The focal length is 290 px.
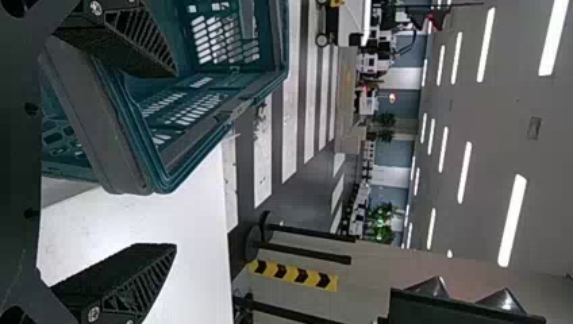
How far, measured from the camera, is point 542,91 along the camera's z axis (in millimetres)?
3214

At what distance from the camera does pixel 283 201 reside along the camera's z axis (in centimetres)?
344.0

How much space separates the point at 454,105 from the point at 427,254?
5.542 m

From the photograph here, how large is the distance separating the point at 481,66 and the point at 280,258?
516.7 centimetres

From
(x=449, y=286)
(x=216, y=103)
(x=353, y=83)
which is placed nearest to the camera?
(x=216, y=103)

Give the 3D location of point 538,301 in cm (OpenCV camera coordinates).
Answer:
(191.9, 107.8, 221.8)

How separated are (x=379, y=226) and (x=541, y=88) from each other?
737.1 cm

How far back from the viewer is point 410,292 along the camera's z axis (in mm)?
1593

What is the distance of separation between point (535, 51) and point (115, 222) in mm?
4661

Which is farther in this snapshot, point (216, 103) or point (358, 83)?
point (358, 83)

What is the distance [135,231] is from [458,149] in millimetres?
7197

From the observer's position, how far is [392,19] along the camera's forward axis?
8.688 m

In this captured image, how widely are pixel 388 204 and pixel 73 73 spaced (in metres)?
11.104

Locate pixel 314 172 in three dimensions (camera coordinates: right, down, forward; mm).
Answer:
(457, 190, 4875)

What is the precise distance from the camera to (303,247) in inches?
121.85

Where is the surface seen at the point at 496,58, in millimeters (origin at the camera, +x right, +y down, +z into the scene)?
(3385, -1648, 4680)

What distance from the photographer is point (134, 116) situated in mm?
179

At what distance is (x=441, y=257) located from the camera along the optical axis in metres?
2.806

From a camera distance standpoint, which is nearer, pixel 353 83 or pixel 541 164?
pixel 541 164

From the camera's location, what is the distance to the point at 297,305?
255.5 cm

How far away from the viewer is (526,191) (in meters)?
3.326

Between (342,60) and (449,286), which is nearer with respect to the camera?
(449,286)

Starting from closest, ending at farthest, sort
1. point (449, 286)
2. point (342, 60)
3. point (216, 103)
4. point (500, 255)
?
point (216, 103), point (449, 286), point (500, 255), point (342, 60)
